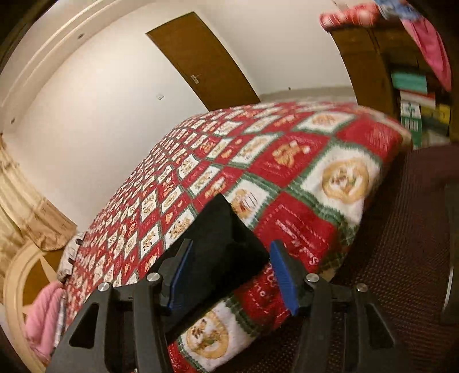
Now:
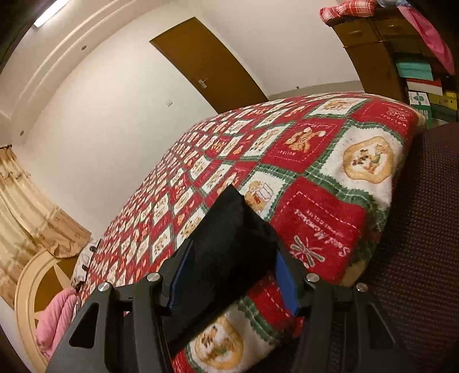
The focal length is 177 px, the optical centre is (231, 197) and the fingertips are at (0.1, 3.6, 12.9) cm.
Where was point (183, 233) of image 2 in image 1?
[172, 232]
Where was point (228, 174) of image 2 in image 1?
[216, 177]
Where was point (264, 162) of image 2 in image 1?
[250, 171]
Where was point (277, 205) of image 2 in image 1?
[260, 216]
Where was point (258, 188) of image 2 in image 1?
[244, 197]
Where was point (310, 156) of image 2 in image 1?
[293, 171]
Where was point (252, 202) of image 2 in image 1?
[237, 209]
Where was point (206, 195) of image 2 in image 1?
[194, 197]
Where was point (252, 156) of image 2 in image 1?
[240, 163]
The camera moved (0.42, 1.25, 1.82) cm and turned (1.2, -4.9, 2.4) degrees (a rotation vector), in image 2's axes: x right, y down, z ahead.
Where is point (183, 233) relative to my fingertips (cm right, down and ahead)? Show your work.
In image 1: (172, 232)
Lens distortion: small
Corrected for the turn = (172, 232) rotated by (-1.2, 4.9, -2.4) degrees = (190, 237)
Parallax in x = 190 - 183 = 7 px, too small to triangulate
Depth by eye: about 29.2 cm
Right of the camera: about -8.2 cm
Down from the camera: about 6.1 cm
Offset = (right, down, depth) - fingertips = (-8.2, 6.1, 29.2) - (0.1, 3.6, 12.9) = (-8.3, 2.5, 16.3) cm
Would the fingertips close on that exact spot? no
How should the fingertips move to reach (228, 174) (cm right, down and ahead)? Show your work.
In image 1: (216, 177)
Lens distortion: small
Corrected for the turn = (216, 177) rotated by (-1.2, 4.9, -2.4) degrees = (230, 181)
Parallax in y = 181 - 174 = 7 px, too small to triangulate
Depth by eye: about 31.7 cm
Right of the camera = (x - centre x) * depth / focal length = (228 - 231) * 31.7 / 177 = -0.5 cm
Down from the camera = (y - centre y) * depth / focal length = (174 - 197) * 31.7 / 177 = -4.1 cm
Offset = (right, down, depth) - fingertips = (-0.5, -4.1, 31.7) - (0.1, 3.6, 12.9) = (-0.6, -7.7, 18.8) cm
Would the fingertips close on that exact spot? no
